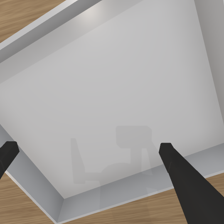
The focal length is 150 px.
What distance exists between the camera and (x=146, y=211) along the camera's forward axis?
1.062 ft

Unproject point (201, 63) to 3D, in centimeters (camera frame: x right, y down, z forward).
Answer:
(11.5, -6.3, 20.6)

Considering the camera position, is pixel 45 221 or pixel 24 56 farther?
pixel 45 221

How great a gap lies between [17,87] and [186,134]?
0.262 metres

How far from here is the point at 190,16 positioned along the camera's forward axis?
185mm

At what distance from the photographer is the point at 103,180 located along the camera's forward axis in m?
0.285

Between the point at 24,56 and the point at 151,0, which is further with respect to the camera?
the point at 24,56

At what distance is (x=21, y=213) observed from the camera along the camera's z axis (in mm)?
323

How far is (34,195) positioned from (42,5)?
0.269m

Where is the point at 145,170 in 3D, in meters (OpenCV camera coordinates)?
(0.059, 0.103, 0.276)

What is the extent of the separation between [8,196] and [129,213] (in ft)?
0.816

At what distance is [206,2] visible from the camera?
161mm

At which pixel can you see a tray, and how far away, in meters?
(110, 100), 0.224 meters

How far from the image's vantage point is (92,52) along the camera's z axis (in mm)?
197

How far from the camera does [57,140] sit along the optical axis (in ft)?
0.817

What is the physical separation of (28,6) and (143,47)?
0.146m

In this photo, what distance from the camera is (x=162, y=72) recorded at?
0.210 m

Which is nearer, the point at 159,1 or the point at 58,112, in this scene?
the point at 159,1
